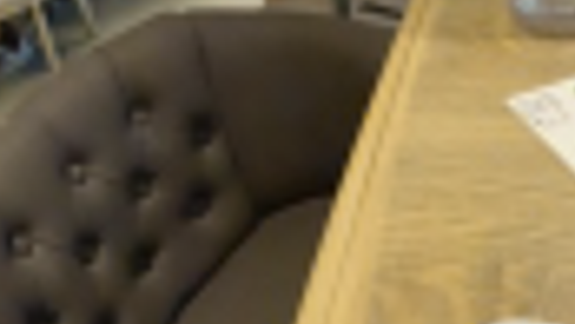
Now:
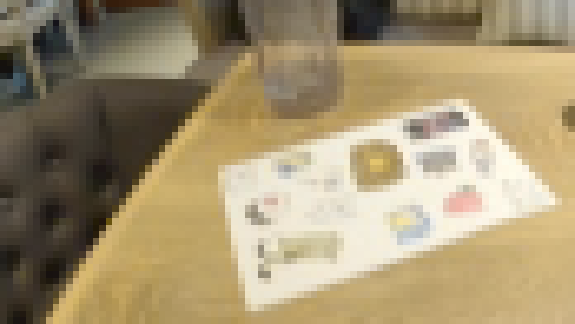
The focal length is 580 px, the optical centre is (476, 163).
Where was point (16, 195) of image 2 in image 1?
[91, 160]
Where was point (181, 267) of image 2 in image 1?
[533, 232]
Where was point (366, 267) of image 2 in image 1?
out of view
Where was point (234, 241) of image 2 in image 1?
out of view
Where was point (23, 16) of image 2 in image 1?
out of view
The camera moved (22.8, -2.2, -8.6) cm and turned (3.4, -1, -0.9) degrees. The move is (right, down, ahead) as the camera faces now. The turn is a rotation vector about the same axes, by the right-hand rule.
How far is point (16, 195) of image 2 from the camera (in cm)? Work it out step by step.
In image 1: (91, 160)
Lens distortion: too large to triangulate
Estimated depth ≈ 56.5 cm
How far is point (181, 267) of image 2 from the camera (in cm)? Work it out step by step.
In image 1: (533, 232)
Lens distortion: too large to triangulate
Estimated depth ≈ 34.8 cm
